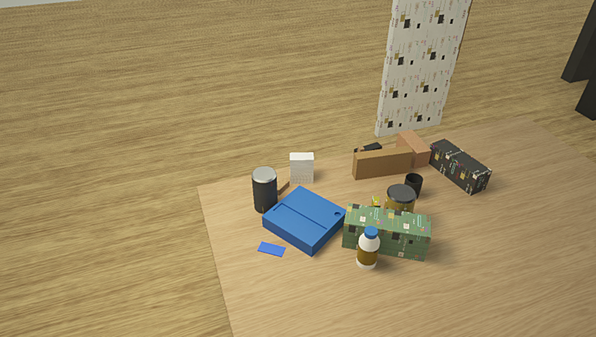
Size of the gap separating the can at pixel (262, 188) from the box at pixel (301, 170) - 84 mm
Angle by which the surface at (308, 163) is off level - 88°
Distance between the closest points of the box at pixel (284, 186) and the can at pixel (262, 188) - 23 mm
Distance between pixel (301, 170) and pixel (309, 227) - 211 mm
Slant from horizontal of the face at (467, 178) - 90°
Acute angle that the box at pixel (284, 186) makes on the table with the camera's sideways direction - 56°
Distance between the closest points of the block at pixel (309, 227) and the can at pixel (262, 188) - 10 mm
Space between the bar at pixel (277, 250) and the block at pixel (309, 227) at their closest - 17 mm
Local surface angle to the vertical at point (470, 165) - 90°
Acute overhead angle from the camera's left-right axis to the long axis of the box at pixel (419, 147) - 74°
